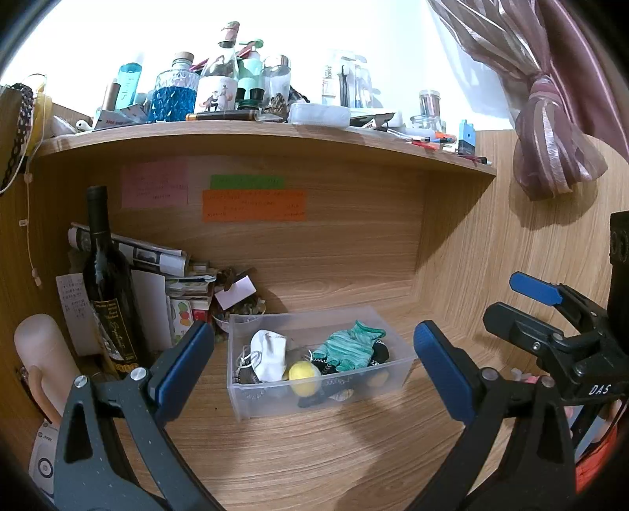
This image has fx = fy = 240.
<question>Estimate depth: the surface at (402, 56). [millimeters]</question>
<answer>Approx. 452 millimetres.</answer>
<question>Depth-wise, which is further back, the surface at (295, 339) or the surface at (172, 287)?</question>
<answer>The surface at (295, 339).</answer>
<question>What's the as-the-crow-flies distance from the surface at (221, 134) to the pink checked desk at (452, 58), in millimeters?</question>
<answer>No pink checked desk in view.</answer>
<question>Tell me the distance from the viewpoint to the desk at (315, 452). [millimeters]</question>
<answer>Approx. 215 millimetres.</answer>
